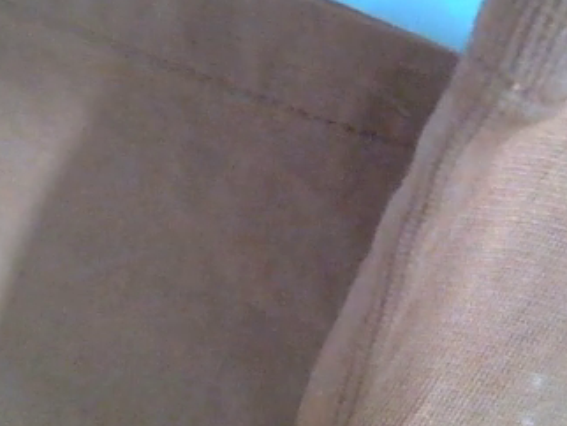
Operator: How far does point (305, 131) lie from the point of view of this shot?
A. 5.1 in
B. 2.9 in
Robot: A.
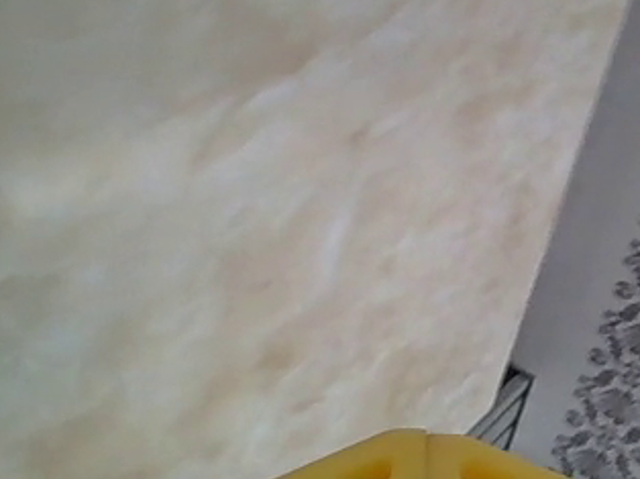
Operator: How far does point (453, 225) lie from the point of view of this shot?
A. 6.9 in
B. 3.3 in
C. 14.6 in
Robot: C.
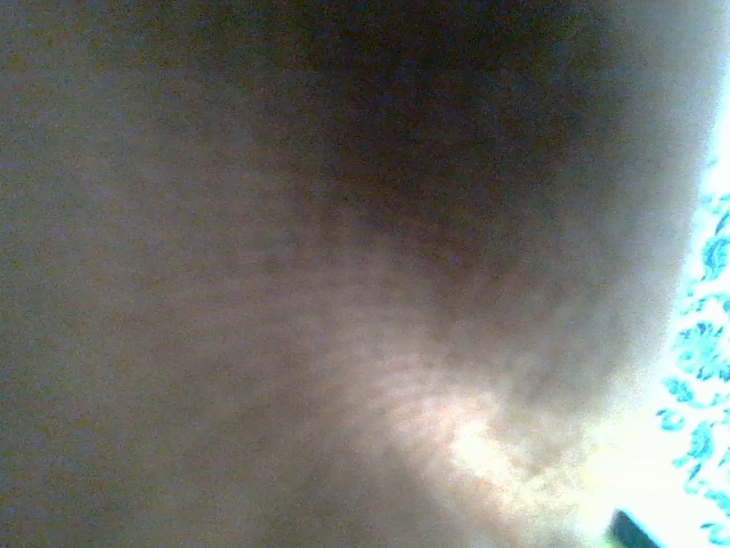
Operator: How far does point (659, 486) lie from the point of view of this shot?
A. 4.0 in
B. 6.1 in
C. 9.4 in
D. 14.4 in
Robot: C.
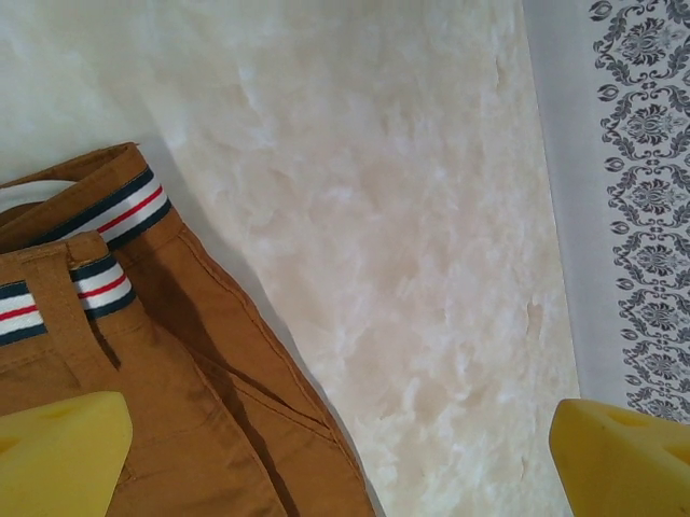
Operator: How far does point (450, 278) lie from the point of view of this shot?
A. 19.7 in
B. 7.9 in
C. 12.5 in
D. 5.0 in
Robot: C.
